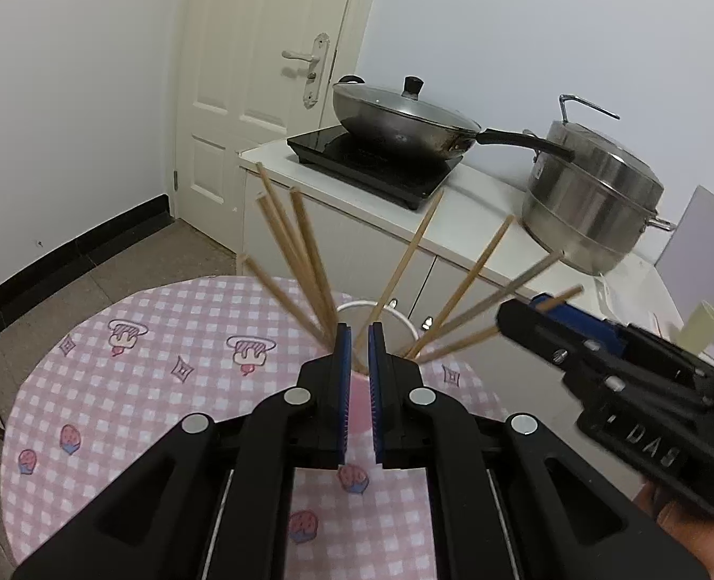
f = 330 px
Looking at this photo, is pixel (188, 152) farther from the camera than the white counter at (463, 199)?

yes

